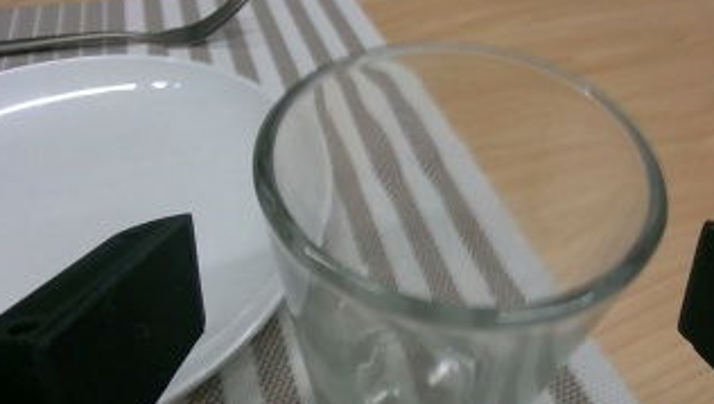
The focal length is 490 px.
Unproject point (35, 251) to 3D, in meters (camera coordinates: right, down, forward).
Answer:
(-0.126, 0.020, 0.202)

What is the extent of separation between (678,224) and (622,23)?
0.621 feet

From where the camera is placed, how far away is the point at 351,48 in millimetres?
307

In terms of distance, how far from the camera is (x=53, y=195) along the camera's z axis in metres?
0.222

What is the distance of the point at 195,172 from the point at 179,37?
0.118 m

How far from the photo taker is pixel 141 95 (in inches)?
10.24

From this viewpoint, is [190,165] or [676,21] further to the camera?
[676,21]

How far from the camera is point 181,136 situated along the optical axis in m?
0.243

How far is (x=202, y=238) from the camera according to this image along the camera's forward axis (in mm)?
204

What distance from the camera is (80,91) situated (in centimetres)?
26.1

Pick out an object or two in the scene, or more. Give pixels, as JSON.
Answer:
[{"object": "glass", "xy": [457, 253]}]

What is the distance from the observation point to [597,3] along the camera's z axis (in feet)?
1.167

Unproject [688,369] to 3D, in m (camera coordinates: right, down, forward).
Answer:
(0.119, 0.060, 0.164)

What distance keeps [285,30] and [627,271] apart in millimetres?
293

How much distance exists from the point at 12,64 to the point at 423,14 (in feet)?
0.820

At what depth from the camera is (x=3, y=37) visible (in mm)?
317

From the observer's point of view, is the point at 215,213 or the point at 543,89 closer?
the point at 543,89

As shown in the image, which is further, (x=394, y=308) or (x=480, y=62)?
(x=480, y=62)
